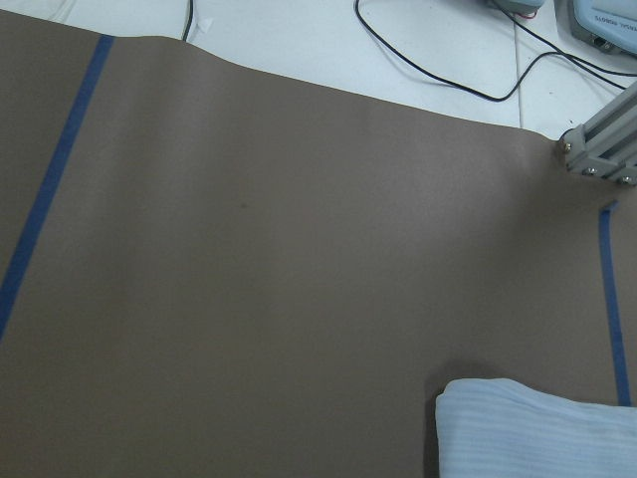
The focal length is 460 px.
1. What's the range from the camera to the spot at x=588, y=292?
13.3 inches
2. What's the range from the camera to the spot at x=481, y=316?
12.4 inches
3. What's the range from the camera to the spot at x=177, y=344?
10.6 inches
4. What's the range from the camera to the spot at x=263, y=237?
12.0 inches
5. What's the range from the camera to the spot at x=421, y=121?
14.6 inches
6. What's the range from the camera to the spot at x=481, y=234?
13.4 inches
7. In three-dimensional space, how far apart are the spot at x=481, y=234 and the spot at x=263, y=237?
6.3 inches
